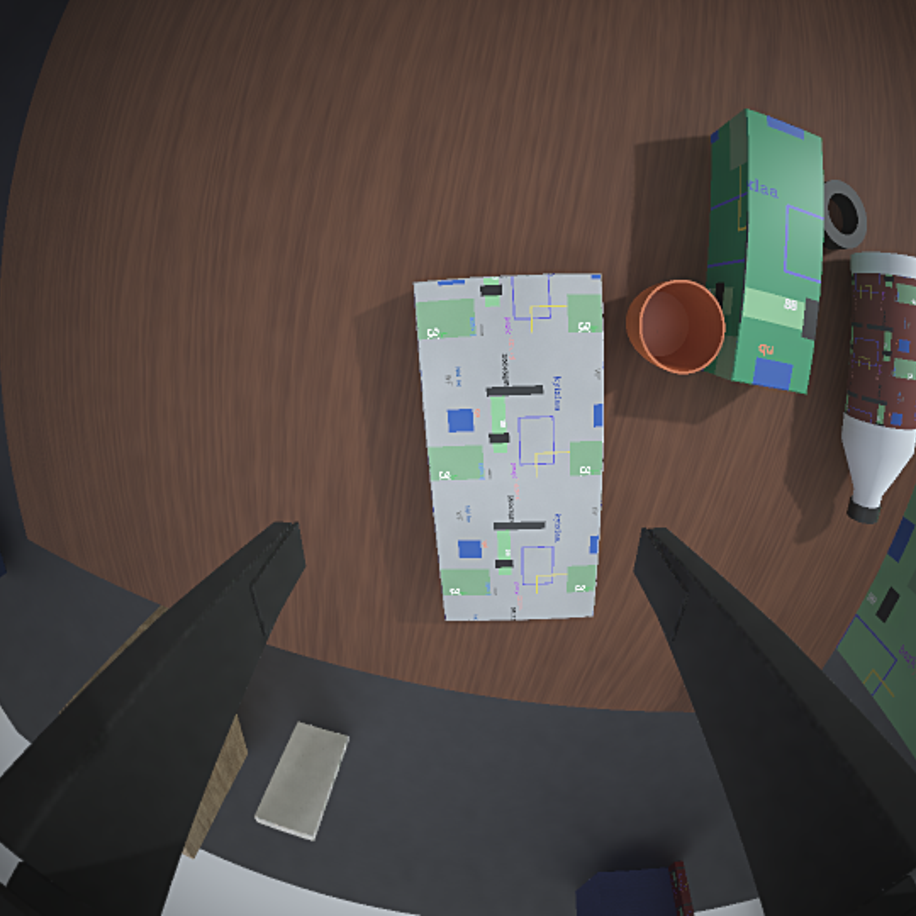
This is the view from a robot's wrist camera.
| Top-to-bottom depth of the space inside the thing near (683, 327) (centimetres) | 4.4 |
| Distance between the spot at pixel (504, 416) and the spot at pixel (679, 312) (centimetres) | 13.8 |
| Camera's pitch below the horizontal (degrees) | 71 |
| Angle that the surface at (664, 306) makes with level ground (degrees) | 0 |
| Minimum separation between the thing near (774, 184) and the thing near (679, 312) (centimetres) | 0.6 |
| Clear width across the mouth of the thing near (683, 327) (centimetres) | 5.1 |
